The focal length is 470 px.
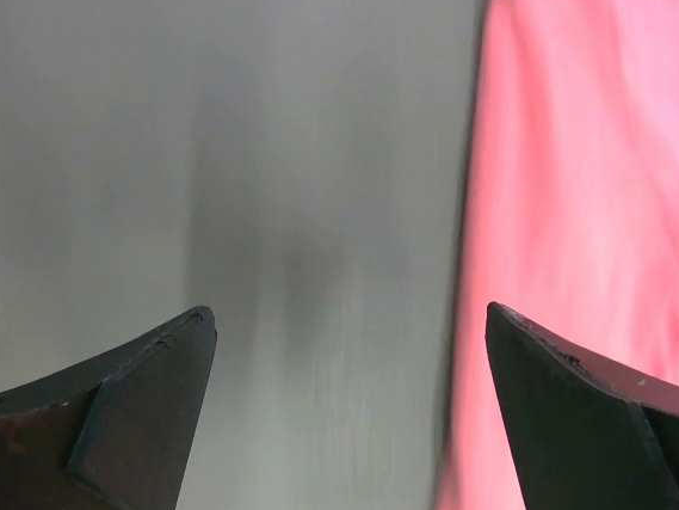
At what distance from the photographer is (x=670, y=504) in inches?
2.49

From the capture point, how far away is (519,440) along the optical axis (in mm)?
118

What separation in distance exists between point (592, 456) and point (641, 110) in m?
0.222

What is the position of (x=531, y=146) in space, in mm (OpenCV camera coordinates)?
(89, -51, 215)

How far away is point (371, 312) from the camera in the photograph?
8.04 inches

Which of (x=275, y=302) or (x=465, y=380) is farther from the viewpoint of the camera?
(x=465, y=380)

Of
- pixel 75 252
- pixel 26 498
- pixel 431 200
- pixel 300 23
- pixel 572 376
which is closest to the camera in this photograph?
pixel 26 498

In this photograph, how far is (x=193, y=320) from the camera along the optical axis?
131mm

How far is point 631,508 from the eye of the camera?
0.232 feet

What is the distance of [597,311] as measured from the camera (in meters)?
0.228

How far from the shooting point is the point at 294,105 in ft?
0.606

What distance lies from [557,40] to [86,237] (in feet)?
0.723

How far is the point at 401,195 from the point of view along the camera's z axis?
8.05 inches

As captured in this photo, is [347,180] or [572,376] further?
[347,180]

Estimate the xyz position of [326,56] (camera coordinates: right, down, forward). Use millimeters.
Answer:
(-5, -80, 188)

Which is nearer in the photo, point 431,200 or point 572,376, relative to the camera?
point 572,376

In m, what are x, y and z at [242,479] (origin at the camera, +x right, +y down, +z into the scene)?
(-0.040, 0.092, 0.190)

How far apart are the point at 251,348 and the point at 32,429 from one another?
0.122 m

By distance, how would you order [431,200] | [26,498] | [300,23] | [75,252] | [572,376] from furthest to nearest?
[431,200], [300,23], [75,252], [572,376], [26,498]

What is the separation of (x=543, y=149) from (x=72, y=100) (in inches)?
7.71

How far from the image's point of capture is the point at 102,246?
0.164 meters

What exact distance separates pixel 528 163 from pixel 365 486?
0.543 ft

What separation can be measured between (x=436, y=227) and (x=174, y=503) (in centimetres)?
14.8
